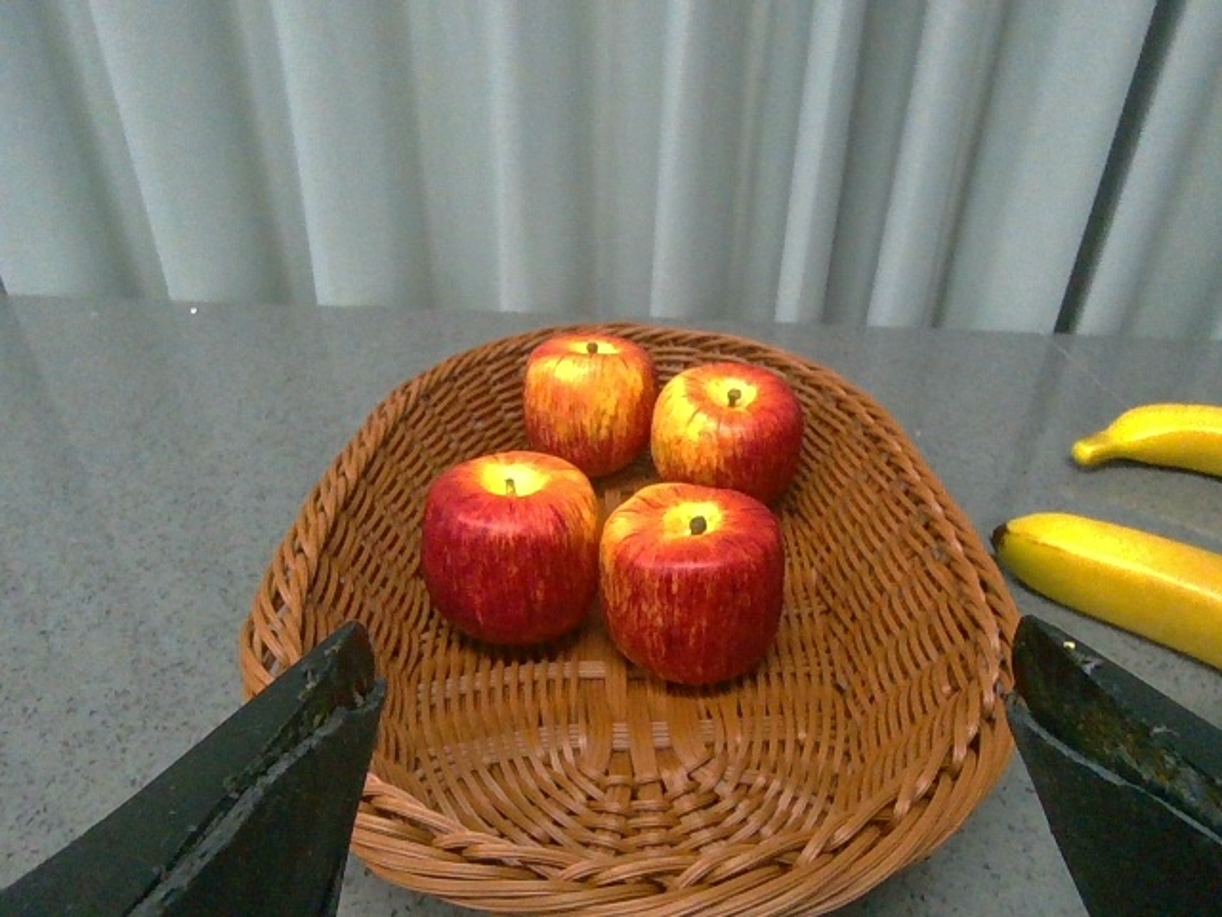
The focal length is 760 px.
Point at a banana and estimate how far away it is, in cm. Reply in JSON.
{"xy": [1148, 583], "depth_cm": 31.0}
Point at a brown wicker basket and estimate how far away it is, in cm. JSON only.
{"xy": [545, 782], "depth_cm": 24.2}
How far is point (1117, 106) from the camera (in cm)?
56.1
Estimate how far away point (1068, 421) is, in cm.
50.4
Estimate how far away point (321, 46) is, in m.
0.570
